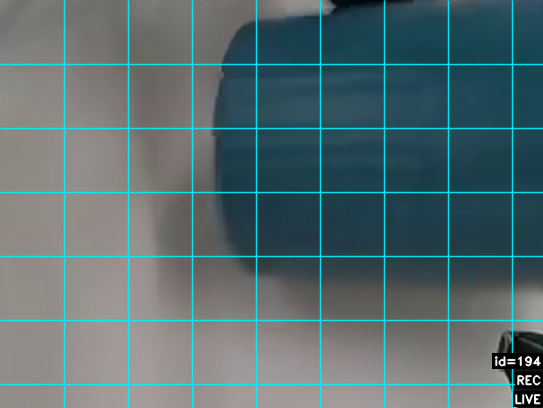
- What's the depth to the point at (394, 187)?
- Around 188 millimeters.
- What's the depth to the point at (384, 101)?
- Around 189 millimeters.
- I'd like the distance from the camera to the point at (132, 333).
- Around 235 millimeters.
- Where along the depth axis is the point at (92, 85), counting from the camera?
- Around 293 millimeters.
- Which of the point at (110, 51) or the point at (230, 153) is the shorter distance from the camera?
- The point at (230, 153).
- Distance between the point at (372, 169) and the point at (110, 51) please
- Around 149 millimeters.
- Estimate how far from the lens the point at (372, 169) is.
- Around 189 millimeters.
